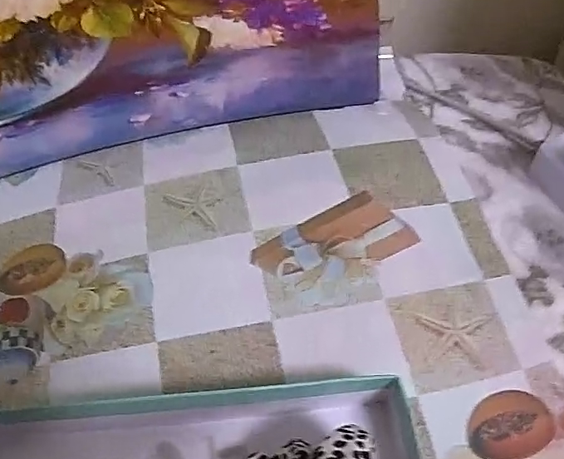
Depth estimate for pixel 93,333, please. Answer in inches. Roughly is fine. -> Roughly 11 inches
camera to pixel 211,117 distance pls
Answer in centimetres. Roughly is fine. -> Roughly 39 centimetres
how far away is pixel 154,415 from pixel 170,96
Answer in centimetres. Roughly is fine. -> Roughly 24 centimetres
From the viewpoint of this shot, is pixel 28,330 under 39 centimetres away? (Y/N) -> Y
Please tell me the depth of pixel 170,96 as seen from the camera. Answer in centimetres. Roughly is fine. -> Roughly 37 centimetres
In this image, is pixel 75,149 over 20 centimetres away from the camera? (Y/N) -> Y
